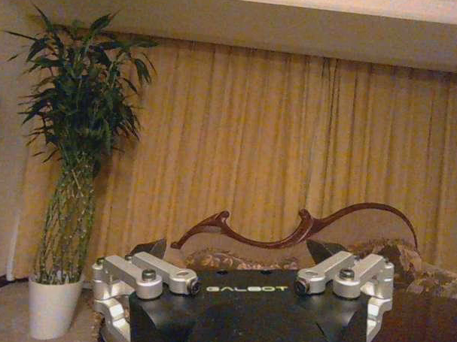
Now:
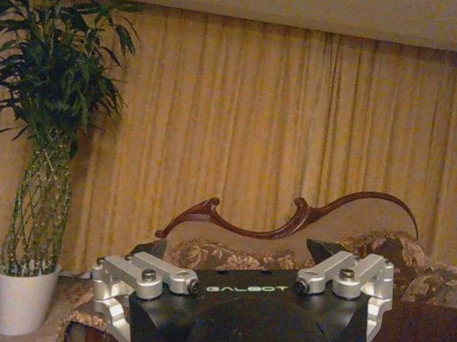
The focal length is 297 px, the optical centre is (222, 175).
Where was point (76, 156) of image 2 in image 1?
[98, 175]
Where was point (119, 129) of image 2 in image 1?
[136, 150]
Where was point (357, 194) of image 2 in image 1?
[357, 205]
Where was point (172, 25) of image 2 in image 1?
[183, 56]
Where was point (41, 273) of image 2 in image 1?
[67, 282]
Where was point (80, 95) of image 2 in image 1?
[103, 121]
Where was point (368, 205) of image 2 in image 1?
[368, 215]
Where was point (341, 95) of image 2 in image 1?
[340, 114]
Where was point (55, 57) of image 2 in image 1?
[83, 89]
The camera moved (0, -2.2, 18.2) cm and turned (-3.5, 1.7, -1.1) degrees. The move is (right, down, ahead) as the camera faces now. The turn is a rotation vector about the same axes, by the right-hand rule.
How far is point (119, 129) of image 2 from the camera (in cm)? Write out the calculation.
Same point in image 1: (136, 150)
Lens distortion: small
Without the rotation = (136, 150) rotated by (3.5, -1.7, 1.1) degrees = (126, 130)
Disparity in x = 126 − 119 = 7 px, too small to triangulate
Depth ≈ 239.7 cm
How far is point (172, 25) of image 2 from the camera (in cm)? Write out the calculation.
Same point in image 1: (183, 56)
Lens distortion: small
Without the rotation = (183, 56) rotated by (3.5, -1.7, 1.1) degrees = (175, 33)
Disparity in y = 33 − 25 = 8 px, too small to triangulate
Depth ≈ 241.5 cm
